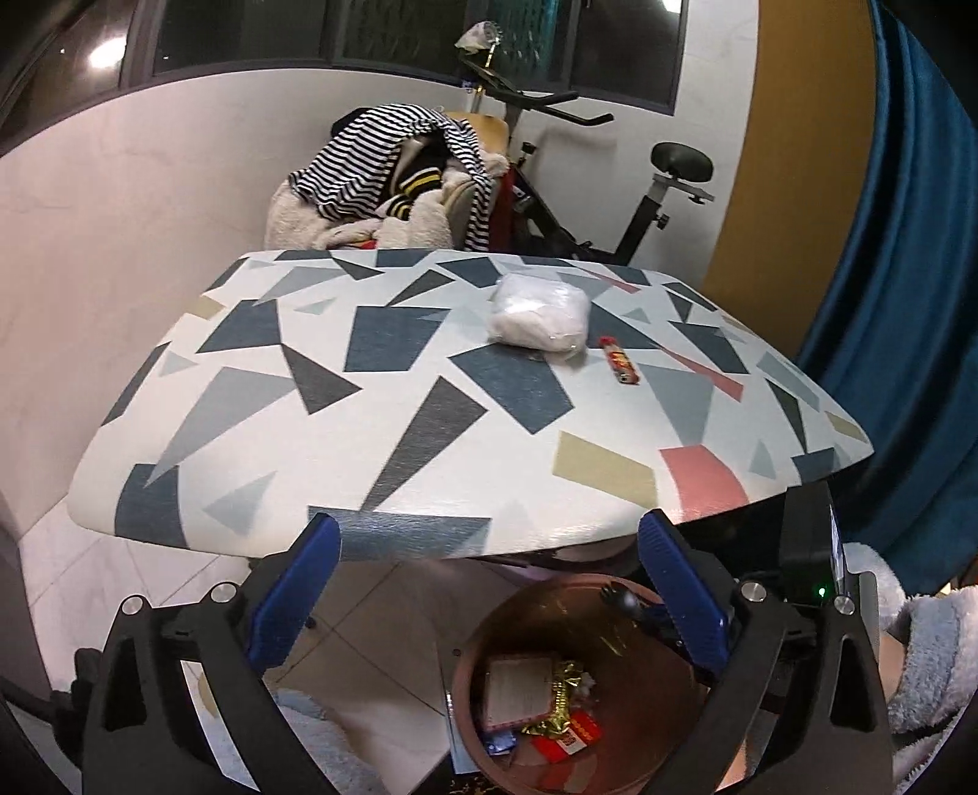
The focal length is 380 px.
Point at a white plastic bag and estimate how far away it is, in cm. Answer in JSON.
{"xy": [541, 318], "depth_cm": 37.1}
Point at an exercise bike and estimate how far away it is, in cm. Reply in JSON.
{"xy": [639, 229], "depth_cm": 102.7}
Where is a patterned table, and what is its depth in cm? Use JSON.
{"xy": [428, 416], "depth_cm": 30.5}
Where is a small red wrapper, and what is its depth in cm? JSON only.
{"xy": [620, 361], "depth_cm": 38.9}
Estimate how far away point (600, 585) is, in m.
0.36
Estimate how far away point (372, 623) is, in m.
0.59
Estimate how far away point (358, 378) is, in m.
0.33
